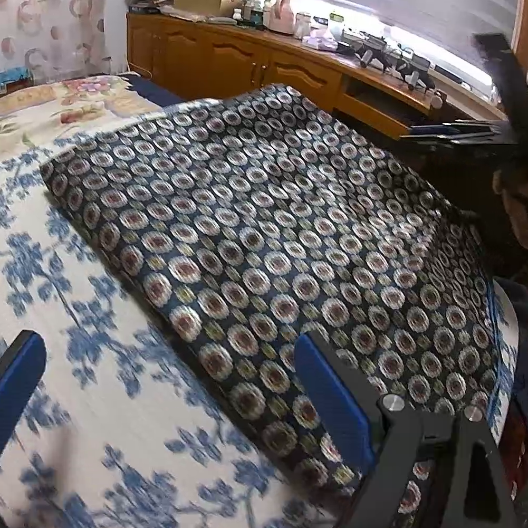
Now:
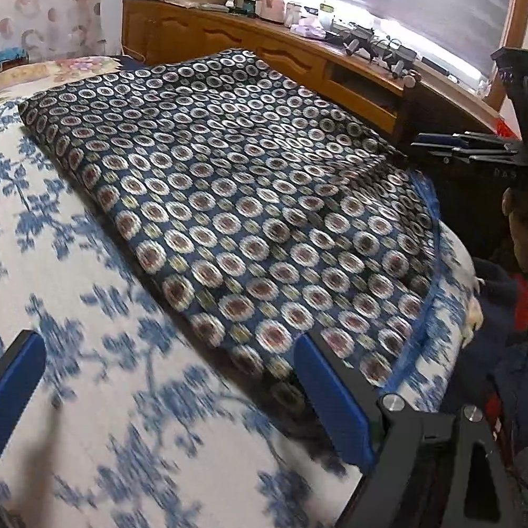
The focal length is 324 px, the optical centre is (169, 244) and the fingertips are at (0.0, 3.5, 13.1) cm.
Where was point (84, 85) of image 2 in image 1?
[118, 139]
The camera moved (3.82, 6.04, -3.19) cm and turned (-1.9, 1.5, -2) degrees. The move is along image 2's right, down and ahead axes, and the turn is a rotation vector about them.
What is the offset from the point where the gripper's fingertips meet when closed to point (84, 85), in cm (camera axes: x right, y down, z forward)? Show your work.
Same point in image 1: (118, 139)
Lens distortion: too large to triangulate
Depth by eye ≈ 28.5 cm
Right of the camera ≈ -8.3 cm
Down from the camera ≈ -15.7 cm
From the fingertips = (right, down, depth) − fingertips = (-8.3, -15.7, 28.5) − (0.0, 3.5, 13.1) = (-8.3, -19.2, 15.4) cm
Between the fingers? no
